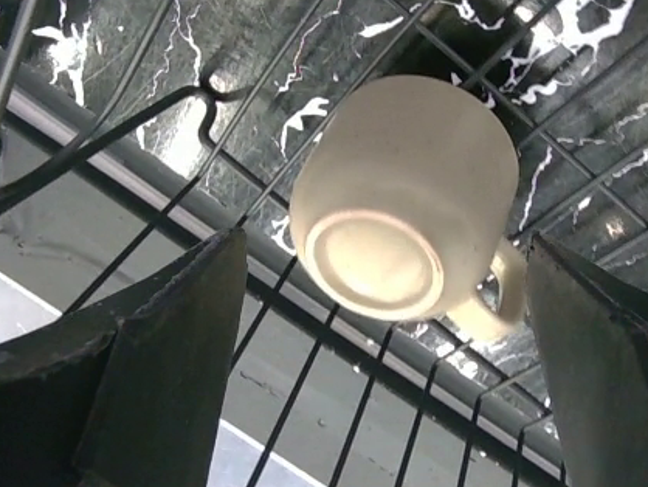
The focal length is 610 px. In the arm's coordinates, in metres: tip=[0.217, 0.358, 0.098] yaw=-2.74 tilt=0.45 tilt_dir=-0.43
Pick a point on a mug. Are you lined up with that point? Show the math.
Mug: at (402, 197)
Going straight down, the gripper lands at: (393, 224)
Error right in the image ≈ 0.001 m
Error up in the image ≈ 0.006 m
Image right, in the arm's axes = (cos(yaw), sin(yaw)) = (cos(-2.74), sin(-2.74)) = (-0.920, -0.391)
Image up, in the arm's axes = (-sin(yaw), cos(yaw)) = (0.391, -0.920)
Move = error right × image right + error up × image up = 0.001 × (-0.920, -0.391) + 0.006 × (0.391, -0.920) = (0.001, -0.006) m
Goal = tip + move = (0.217, 0.358) + (0.001, -0.006) = (0.218, 0.352) m
Length of the move = √(0.001² + (-0.006)²) = 0.006 m
Lined up (within 0.02 m)? 0.006 < 0.02, so yes
